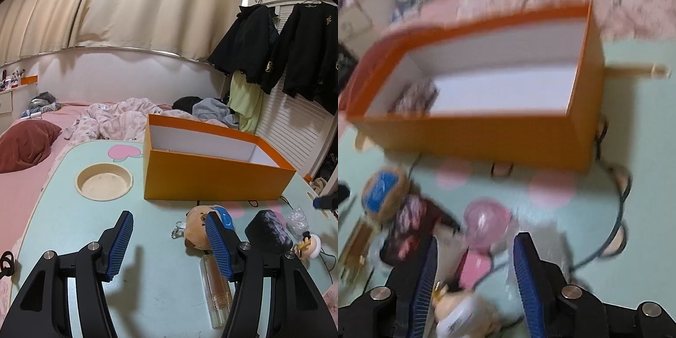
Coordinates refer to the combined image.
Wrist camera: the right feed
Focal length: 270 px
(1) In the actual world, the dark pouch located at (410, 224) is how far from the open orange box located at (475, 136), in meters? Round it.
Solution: approx. 0.08 meters
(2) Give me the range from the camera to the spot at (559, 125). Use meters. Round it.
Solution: approx. 0.16 meters
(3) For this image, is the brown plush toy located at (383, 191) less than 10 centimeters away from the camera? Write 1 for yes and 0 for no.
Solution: 0
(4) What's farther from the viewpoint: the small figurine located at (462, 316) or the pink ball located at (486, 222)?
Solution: the pink ball
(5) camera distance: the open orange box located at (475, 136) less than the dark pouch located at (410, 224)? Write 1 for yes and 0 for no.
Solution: 0
